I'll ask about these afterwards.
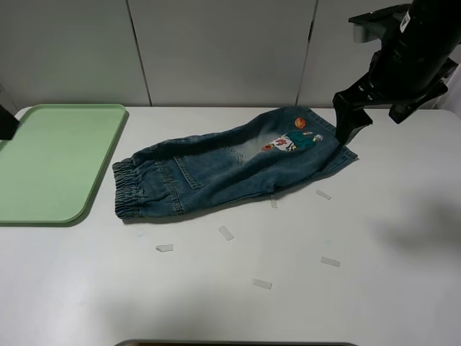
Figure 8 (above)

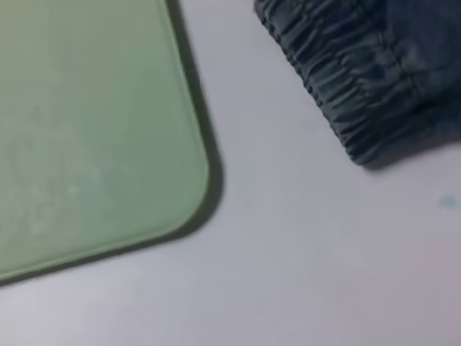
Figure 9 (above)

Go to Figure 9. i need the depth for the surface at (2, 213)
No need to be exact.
37 cm.

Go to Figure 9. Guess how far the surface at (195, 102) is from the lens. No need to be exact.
37 cm.

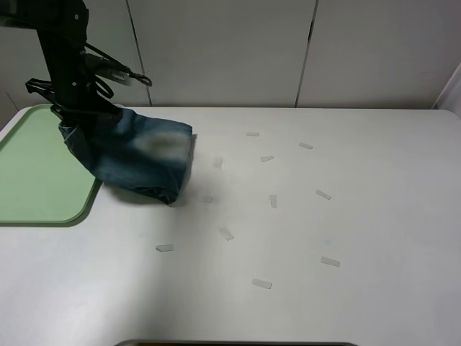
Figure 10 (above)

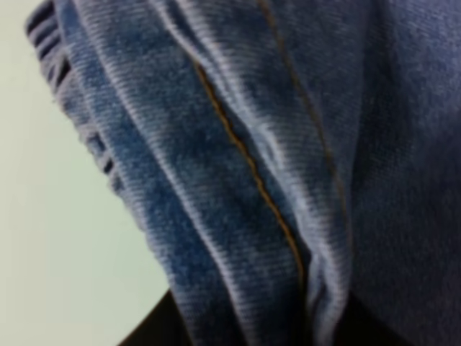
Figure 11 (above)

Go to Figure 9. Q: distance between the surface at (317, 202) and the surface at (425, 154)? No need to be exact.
5 cm.

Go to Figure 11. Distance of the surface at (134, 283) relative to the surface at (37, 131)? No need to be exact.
7 cm.

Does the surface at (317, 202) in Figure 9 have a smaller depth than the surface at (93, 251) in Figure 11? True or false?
False.

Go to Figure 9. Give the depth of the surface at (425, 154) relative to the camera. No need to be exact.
36 cm.

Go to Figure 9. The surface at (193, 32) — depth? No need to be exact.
38 cm.

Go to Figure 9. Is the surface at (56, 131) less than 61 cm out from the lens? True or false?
True.

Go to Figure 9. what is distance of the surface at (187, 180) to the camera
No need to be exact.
36 cm.

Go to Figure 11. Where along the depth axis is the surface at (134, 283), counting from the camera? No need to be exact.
16 cm.

